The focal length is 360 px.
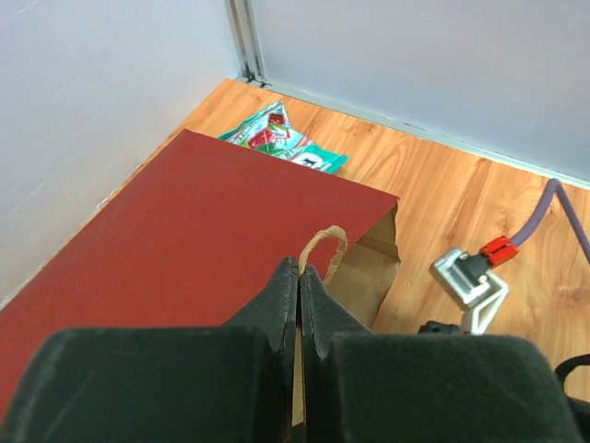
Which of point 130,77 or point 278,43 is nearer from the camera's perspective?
point 130,77

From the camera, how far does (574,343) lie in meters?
0.36

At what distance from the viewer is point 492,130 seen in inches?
21.36

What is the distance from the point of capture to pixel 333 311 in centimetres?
9.2

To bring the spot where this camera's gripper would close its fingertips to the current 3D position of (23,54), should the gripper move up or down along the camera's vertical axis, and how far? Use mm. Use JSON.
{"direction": "up", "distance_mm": 190}

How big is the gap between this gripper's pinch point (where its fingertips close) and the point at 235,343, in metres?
0.12

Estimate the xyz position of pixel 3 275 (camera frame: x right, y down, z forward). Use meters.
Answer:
(-0.355, 0.061, 0.424)

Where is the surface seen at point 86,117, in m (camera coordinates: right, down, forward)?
(-0.267, -0.133, 0.443)

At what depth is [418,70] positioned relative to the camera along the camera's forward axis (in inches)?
20.81

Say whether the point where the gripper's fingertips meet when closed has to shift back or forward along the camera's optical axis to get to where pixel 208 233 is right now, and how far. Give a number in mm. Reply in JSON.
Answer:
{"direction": "forward", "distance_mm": 155}

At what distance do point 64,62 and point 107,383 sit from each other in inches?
18.99

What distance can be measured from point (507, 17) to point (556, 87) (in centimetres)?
11.2

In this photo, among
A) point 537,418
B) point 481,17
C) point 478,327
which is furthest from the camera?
point 481,17

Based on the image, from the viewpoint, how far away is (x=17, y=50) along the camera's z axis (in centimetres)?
35.5

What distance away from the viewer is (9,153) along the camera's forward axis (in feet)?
1.25

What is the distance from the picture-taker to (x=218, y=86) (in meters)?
0.63

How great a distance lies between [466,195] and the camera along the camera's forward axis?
47.1cm

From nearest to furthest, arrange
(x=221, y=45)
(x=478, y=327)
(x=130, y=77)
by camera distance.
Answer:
(x=478, y=327) < (x=130, y=77) < (x=221, y=45)

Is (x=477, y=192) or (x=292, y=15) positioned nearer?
(x=477, y=192)

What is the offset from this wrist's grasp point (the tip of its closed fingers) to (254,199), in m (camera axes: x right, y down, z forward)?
(-0.040, -0.041, 0.171)

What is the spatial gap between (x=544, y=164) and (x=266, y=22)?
0.49 m

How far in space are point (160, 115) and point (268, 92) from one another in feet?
0.60

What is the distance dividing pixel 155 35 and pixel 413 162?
0.40 meters

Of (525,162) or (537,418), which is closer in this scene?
(537,418)

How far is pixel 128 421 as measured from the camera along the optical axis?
2.9 cm

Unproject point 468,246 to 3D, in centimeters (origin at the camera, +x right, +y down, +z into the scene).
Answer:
(20.2, 2.7, 43.1)

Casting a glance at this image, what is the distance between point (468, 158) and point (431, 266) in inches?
11.92
